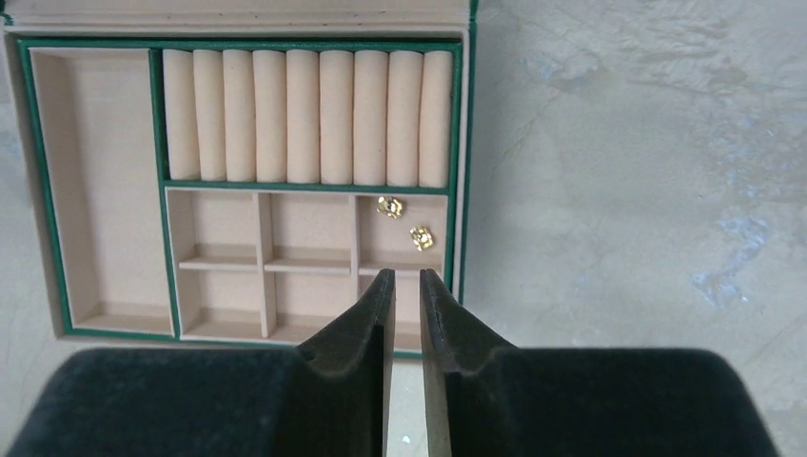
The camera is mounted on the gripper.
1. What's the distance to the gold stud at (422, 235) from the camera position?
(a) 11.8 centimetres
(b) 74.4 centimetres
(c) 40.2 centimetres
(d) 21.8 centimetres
(d)
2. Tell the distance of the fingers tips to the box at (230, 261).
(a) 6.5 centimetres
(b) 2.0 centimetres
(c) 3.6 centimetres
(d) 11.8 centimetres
(d)
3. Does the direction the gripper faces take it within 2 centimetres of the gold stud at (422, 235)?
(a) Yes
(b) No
(b)
